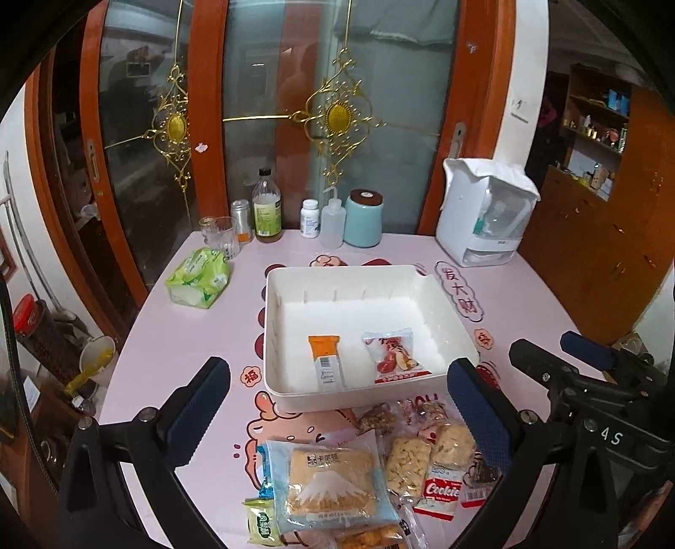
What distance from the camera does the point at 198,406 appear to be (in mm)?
77

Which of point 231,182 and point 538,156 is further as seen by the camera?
point 538,156

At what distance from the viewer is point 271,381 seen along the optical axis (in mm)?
323

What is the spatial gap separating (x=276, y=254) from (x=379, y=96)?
1.613 feet

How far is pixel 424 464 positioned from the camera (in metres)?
0.271

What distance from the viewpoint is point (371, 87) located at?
0.508 metres

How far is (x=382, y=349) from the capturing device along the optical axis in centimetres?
40.1

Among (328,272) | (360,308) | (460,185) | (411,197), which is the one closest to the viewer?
(328,272)

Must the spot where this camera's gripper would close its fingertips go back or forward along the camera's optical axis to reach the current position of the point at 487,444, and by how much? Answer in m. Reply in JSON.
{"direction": "back", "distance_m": 0.066}

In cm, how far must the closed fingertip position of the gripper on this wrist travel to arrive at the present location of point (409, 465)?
26.3

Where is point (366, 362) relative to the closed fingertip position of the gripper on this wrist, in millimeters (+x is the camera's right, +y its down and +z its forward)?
(53, 94, 295)

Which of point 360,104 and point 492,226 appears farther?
point 492,226

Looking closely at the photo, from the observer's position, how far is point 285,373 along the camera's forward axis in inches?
15.49

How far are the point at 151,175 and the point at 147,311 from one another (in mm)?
453

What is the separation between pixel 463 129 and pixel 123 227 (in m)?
1.152

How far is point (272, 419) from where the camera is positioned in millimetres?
335

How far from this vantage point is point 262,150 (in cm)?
59.8

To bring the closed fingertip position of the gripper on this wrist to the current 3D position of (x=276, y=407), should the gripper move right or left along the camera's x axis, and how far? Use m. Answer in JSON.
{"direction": "left", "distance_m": 0.088}

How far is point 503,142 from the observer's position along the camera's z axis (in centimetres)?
57.5

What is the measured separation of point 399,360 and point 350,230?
38.9 cm

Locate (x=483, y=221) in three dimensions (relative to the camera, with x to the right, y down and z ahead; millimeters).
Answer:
(398, -175, 605)

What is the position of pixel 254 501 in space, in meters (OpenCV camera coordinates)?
(-0.103, 0.272, 0.232)

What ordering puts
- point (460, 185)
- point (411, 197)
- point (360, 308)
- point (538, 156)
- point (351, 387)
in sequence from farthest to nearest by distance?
1. point (538, 156)
2. point (411, 197)
3. point (460, 185)
4. point (360, 308)
5. point (351, 387)

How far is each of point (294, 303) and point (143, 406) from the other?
0.350 metres

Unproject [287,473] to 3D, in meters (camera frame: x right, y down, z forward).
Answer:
(-0.060, 0.231, 0.258)

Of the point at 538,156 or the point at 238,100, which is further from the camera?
the point at 538,156

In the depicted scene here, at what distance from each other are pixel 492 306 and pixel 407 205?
0.395 m
